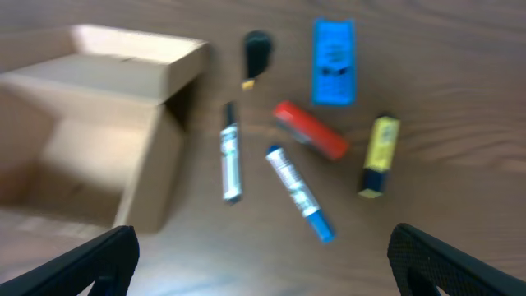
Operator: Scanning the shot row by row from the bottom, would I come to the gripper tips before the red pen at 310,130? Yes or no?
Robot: yes
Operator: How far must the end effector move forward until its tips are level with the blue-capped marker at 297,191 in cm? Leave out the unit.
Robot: 21.3
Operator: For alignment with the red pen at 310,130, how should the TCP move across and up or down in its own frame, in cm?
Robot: right: 6.2; down: 5.1
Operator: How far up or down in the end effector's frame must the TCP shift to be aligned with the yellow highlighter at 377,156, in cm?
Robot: down: 8.5
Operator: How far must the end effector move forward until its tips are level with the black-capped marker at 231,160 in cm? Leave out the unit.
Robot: 23.8
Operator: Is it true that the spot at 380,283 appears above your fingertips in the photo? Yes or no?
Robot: no
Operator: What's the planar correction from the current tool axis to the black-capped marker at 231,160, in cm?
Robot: left: 4.0; down: 9.0
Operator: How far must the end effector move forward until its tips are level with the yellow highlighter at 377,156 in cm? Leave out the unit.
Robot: 24.1
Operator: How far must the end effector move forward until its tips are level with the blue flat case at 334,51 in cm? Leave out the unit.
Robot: 33.5
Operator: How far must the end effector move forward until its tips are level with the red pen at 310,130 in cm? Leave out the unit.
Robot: 24.7
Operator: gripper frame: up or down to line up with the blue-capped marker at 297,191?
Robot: down
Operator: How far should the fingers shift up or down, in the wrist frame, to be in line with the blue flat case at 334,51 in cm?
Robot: up: 3.7
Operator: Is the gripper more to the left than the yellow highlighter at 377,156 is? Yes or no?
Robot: yes
